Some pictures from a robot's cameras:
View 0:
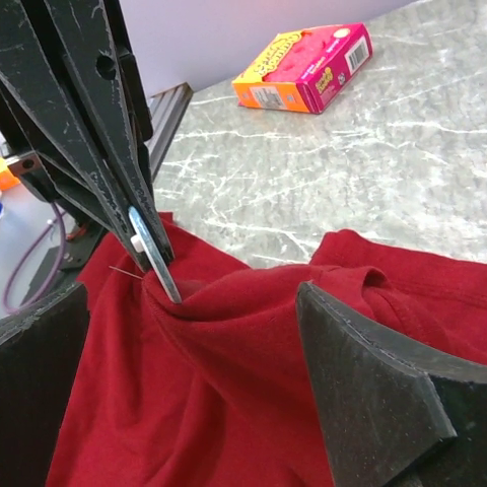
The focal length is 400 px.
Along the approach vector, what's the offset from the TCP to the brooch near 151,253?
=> ~1.5 cm
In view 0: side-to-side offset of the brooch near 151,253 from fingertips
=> left: 1.6 cm
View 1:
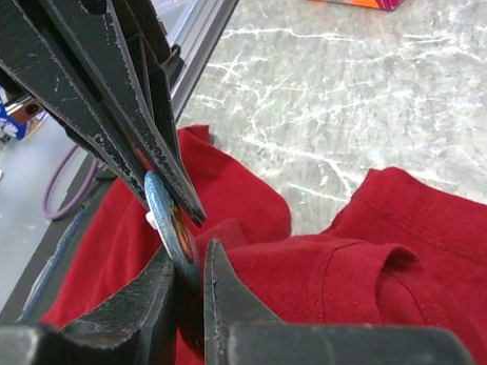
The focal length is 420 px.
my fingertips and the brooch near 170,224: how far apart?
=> ~2.6 cm
